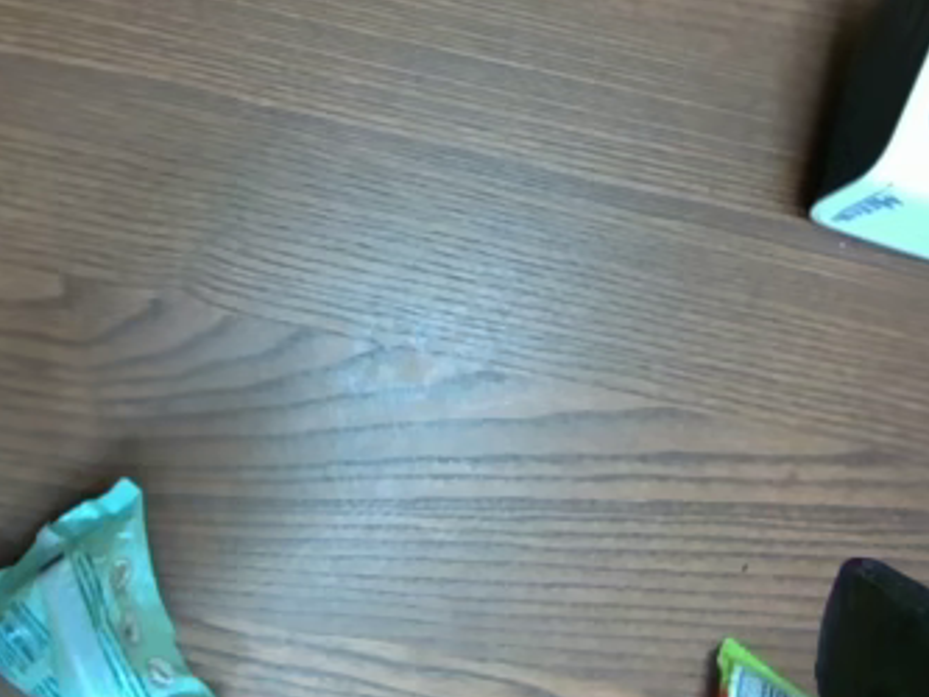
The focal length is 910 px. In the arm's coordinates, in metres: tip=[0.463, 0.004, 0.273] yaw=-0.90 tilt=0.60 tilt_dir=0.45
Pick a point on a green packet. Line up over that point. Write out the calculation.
Green packet: at (62, 620)
Going straight down, the gripper lands at: (225, 458)
Error right in the picture ≈ -0.056 m
Error up in the picture ≈ -0.053 m
Picture right, in the arm's axes = (cos(yaw), sin(yaw)) = (cos(-0.90), sin(-0.90)) = (0.622, -0.783)
Picture up, in the arm's axes = (-sin(yaw), cos(yaw)) = (0.783, 0.622)
Move = error right × picture right + error up × picture up = -0.056 × (0.622, -0.783) + (-0.053) × (0.783, 0.622) = (-0.076, 0.011) m
Goal = tip + move = (0.463, 0.004) + (-0.076, 0.011) = (0.387, 0.015) m
Length of the move = √((-0.076)² + 0.011²) = 0.077 m
Lined up before moving (within 0.02 m)? 0.077 ≥ 0.02, so no
